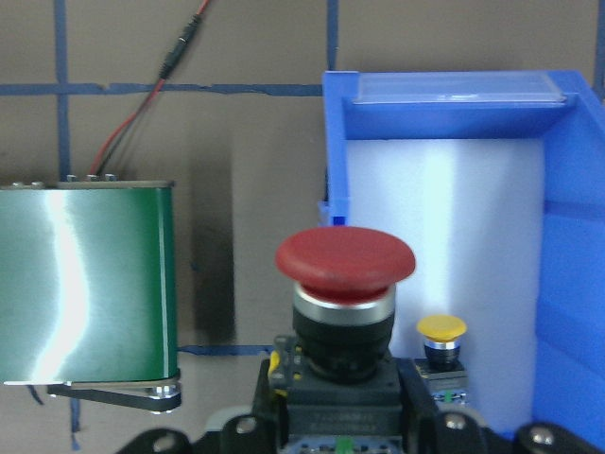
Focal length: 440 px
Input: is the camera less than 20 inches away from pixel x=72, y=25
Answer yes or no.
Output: Yes.
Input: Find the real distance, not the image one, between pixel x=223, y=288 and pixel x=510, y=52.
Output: 13.1 inches.
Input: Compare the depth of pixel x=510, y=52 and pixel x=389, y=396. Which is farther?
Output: Pixel x=510, y=52.
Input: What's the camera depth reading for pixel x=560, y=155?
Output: 13.7 inches.
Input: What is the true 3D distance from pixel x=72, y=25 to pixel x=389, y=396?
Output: 16.1 inches.
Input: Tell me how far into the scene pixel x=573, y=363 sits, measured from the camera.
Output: 13.2 inches.
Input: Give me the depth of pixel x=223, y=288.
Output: 16.1 inches.
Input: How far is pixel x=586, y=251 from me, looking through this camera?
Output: 12.6 inches.
